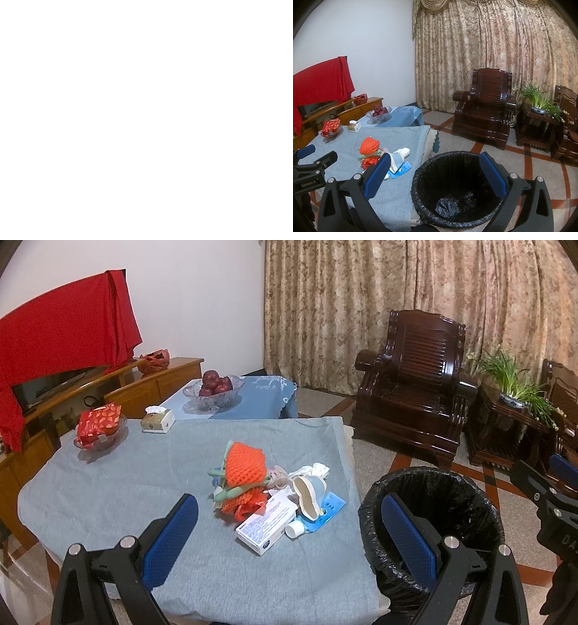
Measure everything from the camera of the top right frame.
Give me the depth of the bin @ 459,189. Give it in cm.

49.5 cm

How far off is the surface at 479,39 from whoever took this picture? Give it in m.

1.481 m

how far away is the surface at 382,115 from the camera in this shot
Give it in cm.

85.9 cm

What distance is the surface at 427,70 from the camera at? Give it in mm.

2422 mm

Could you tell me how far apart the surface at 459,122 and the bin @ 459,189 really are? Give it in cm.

105.8 cm

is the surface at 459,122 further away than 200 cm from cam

nope

